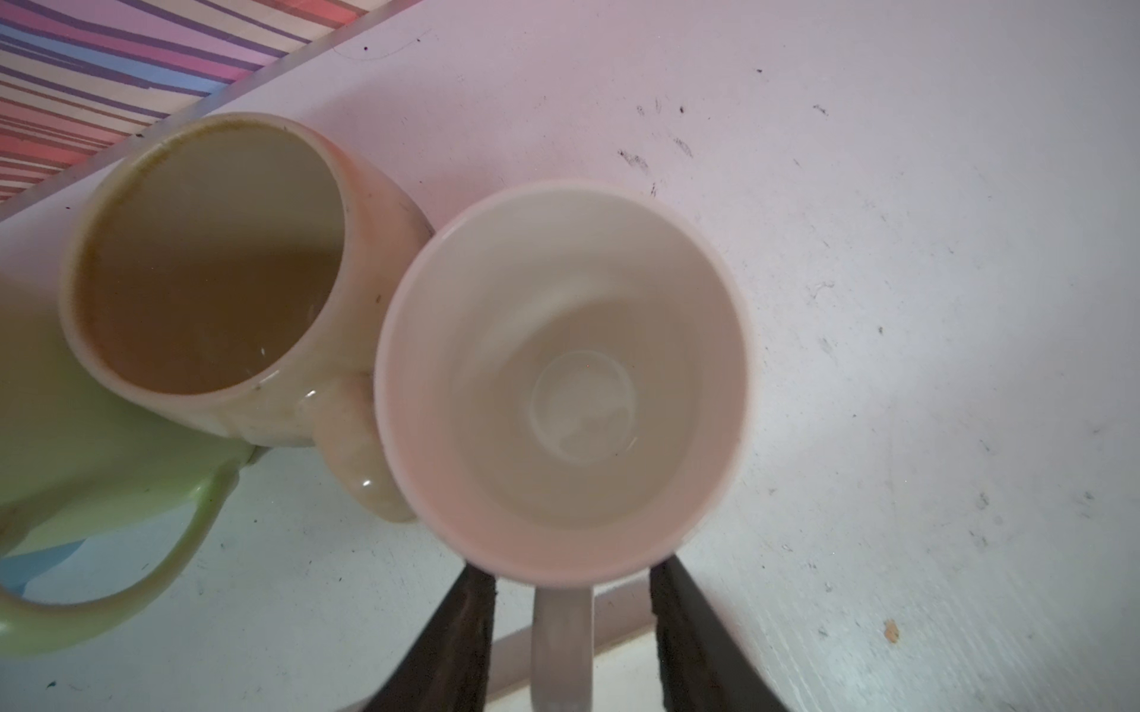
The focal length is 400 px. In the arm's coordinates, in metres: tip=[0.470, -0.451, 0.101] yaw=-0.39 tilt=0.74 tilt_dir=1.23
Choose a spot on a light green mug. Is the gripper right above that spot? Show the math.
Light green mug: pixel (101, 463)
Where the gripper would land: (570, 579)
Gap right in the picture ≈ -0.143 m
Gap up in the picture ≈ 0.027 m
Picture right, in the arm's axes = (cos(yaw), sin(yaw)) = (cos(-0.39), sin(-0.39)) = (0.925, -0.380)
Picture up, in the arm's axes = (-sin(yaw), cos(yaw)) = (0.380, 0.925)
Move = gap right * picture right + gap up * picture up = -0.143 * (0.925, -0.380) + 0.027 * (0.380, 0.925) = (-0.122, 0.079) m
New position = tip + move = (0.470, -0.451) + (-0.122, 0.079) = (0.348, -0.372) m
Distance to move = sqrt((-0.122)^2 + 0.079^2) = 0.145 m
Lined up (within 0.02 m)? 0.145 >= 0.02, so no
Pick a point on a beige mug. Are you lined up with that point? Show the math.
Beige mug: pixel (247, 243)
Where the gripper would land: (570, 579)
Gap right in the picture ≈ -0.121 m
Gap up in the picture ≈ 0.100 m
Picture right, in the arm's axes = (cos(yaw), sin(yaw)) = (cos(-0.39), sin(-0.39)) = (0.925, -0.380)
Picture up, in the arm's axes = (-sin(yaw), cos(yaw)) = (0.380, 0.925)
Move = gap right * picture right + gap up * picture up = -0.121 * (0.925, -0.380) + 0.100 * (0.380, 0.925) = (-0.074, 0.138) m
New position = tip + move = (0.470, -0.451) + (-0.074, 0.138) = (0.396, -0.313) m
Distance to move = sqrt((-0.074)^2 + 0.138^2) = 0.157 m
Lined up (within 0.02 m)? 0.157 >= 0.02, so no
